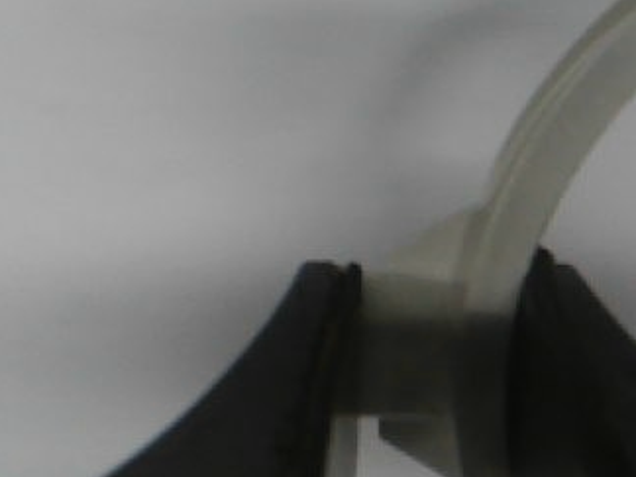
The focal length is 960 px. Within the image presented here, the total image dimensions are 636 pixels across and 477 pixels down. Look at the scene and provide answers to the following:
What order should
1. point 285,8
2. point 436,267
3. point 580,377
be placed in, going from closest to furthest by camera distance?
point 580,377 → point 436,267 → point 285,8

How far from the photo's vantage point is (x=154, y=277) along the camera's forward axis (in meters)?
0.23

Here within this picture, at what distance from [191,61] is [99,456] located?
9.0 centimetres

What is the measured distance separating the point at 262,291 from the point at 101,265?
36mm

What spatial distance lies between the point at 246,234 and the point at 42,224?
0.04 metres

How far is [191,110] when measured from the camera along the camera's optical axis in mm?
220

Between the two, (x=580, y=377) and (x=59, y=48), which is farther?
(x=59, y=48)

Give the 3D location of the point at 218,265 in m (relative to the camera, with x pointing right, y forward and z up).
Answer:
(-0.022, 0.225, -0.006)

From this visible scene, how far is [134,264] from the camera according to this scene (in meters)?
0.23

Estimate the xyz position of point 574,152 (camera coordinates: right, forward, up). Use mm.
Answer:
(30, 112, 10)

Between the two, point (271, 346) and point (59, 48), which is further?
point (59, 48)

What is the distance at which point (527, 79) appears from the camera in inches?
8.53

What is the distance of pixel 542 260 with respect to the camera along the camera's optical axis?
120 mm

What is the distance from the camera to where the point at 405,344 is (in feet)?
0.41

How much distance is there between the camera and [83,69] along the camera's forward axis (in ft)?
0.72

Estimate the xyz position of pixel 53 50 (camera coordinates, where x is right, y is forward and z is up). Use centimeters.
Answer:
(-5.8, 21.9, 4.2)

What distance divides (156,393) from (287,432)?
0.15 metres

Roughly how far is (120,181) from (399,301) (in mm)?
114

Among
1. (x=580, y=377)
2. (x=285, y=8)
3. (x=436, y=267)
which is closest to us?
(x=580, y=377)

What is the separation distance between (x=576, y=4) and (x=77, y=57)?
0.11 meters

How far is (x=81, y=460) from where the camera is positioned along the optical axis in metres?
0.23

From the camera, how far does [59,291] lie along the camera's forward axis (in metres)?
0.23

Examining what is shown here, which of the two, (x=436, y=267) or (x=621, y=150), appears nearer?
(x=436, y=267)
